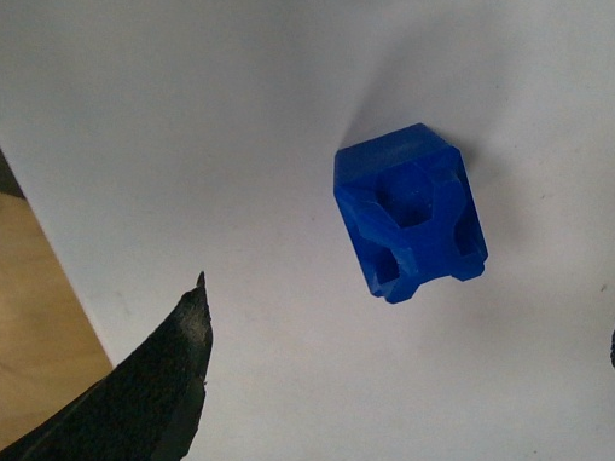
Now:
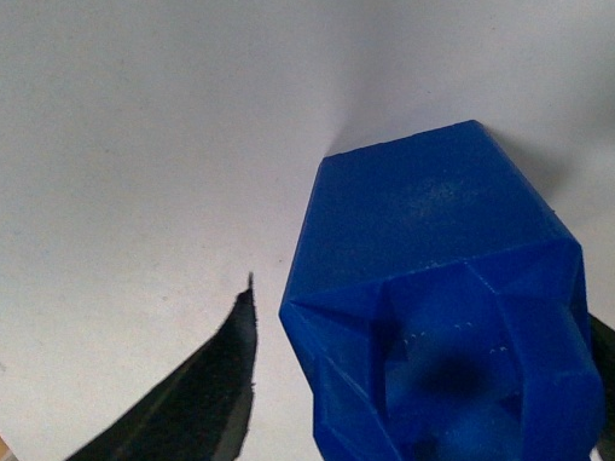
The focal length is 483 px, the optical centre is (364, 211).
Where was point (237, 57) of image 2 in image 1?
[286, 96]
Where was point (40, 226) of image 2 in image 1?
[164, 207]
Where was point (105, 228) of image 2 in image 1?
[205, 204]
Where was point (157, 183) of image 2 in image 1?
[239, 173]
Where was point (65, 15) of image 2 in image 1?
[192, 79]
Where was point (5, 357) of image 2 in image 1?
[131, 303]
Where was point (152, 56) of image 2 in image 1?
[239, 98]
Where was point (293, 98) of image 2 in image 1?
[318, 117]
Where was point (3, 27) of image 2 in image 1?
[156, 88]
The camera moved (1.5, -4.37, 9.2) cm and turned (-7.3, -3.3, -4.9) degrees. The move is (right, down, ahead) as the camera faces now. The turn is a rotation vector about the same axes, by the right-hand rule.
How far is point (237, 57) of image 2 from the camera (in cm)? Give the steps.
Same point in image 1: (286, 96)
Lens distortion: small
With the camera's turn undone = (286, 96) rotated by (7.3, 3.3, 4.9) degrees = (325, 24)
Parallax in x = 325 - 237 = 88 px
Pixels from centre = 325 - 364 = -39 px
Depth = (focal length · move right - pixels from centre · move ahead) / parallax = (483 · 1.5 - (-39) · 9.2) / 88 = (724.5 - (-358.8)) / 88 = 1083.3 / 88 = 12.3 cm
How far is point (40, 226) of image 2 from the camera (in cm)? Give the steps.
Same point in image 1: (164, 207)
Lens distortion: small
With the camera's turn undone = (164, 207) rotated by (7.3, 3.3, 4.9) degrees = (197, 130)
Parallax in x = 197 - 40 = 157 px
Pixels from centre = 197 - 364 = -167 px
Depth = (focal length · move right - pixels from centre · move ahead) / parallax = (483 · 1.5 - (-167) · 9.2) / 157 = (724.5 - (-1536.4)) / 157 = 2260.9 / 157 = 14.4 cm
